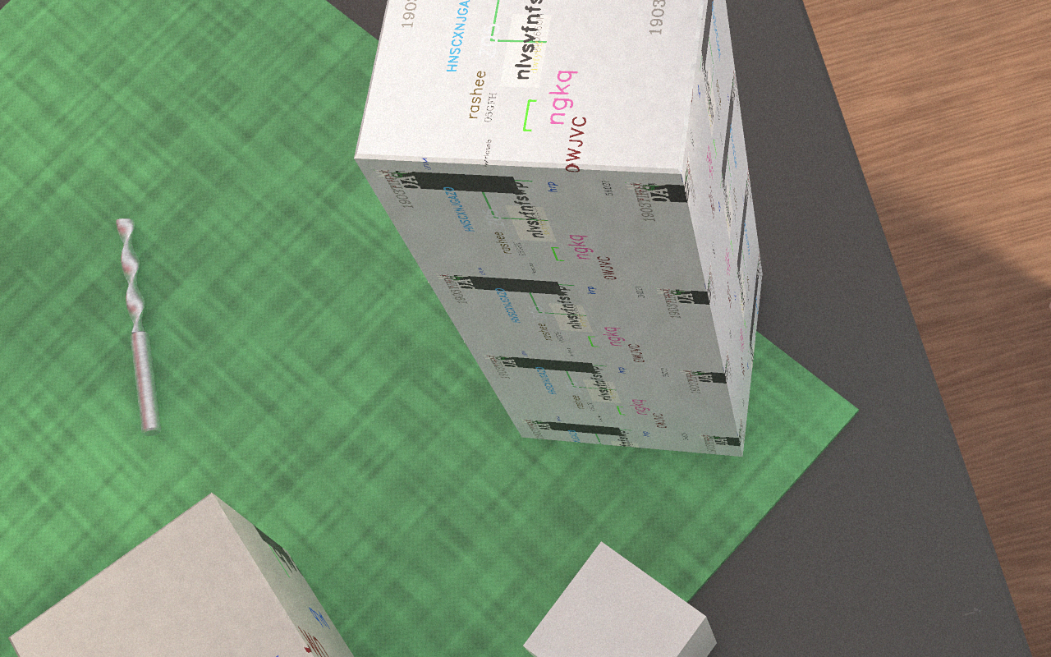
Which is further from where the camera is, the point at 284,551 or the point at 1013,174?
the point at 1013,174

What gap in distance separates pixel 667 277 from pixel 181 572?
0.558 ft

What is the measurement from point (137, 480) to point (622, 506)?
0.547 feet

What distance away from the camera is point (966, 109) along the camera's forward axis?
1408 millimetres

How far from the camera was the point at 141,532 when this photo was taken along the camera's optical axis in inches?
21.20

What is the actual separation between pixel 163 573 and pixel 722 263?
18.1cm

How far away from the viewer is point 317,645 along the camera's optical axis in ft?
1.499

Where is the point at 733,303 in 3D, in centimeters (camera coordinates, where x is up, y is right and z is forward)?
(0.7, 5.8, 45.0)

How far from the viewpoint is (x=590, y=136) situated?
0.340 m

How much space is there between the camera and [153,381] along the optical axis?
0.555 meters

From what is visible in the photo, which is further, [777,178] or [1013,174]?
[1013,174]

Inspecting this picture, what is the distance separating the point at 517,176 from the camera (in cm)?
34.6

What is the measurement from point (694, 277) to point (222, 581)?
166 millimetres

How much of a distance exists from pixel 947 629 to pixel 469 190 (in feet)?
0.724

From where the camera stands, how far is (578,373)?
0.458m

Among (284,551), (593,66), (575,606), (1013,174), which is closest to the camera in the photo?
(593,66)

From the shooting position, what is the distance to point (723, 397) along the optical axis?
45.9cm

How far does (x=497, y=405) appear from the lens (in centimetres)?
53.2

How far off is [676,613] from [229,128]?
257mm

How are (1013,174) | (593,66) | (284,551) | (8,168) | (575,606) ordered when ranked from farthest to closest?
(1013,174)
(8,168)
(284,551)
(575,606)
(593,66)

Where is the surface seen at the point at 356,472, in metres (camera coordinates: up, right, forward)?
(-0.048, -0.056, 0.532)

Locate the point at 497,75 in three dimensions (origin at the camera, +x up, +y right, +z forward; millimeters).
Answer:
(55, -6, 350)

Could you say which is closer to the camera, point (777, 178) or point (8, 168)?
point (777, 178)
